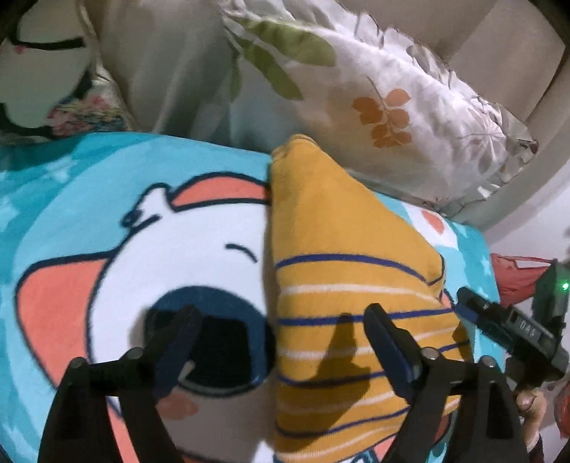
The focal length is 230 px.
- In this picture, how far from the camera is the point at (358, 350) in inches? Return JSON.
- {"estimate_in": 5.0}
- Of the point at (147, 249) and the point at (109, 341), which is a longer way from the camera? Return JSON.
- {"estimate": "point at (147, 249)"}
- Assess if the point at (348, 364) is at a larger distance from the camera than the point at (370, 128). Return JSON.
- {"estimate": false}
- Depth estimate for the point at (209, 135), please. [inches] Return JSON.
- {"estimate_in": 11.7}
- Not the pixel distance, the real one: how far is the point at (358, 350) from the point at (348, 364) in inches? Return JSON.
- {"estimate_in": 0.5}
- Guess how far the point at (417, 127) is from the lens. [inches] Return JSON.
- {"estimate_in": 8.1}
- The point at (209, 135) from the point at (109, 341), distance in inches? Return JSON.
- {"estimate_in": 11.2}
